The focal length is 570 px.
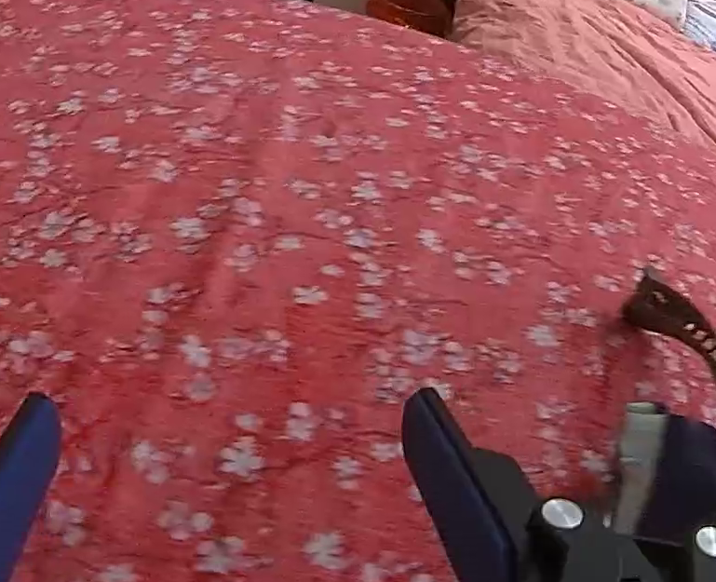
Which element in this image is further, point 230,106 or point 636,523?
point 230,106

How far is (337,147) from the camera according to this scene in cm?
26.2

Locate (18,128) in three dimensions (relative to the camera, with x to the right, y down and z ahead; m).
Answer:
(-0.153, -0.075, 0.220)

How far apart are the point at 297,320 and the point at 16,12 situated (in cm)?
28.7

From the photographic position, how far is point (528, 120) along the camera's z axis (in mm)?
332

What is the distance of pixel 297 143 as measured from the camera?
0.843 feet

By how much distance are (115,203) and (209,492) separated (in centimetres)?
11.9

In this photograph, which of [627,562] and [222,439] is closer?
[627,562]

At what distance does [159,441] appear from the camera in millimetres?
154

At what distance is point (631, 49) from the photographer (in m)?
1.324

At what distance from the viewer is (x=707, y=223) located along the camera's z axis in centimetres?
32.2

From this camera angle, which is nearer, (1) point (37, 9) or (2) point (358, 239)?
(2) point (358, 239)

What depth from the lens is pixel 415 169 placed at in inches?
10.53

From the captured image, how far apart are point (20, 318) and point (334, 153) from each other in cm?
15.6

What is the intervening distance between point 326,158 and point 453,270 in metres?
0.078

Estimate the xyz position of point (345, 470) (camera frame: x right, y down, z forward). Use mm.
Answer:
(-2, 53, 164)

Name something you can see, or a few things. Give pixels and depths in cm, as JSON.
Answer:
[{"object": "wrapper", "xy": [693, 470], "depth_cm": 15.2}, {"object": "clip", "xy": [693, 344], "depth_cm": 21.0}]

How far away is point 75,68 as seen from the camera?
0.849 ft
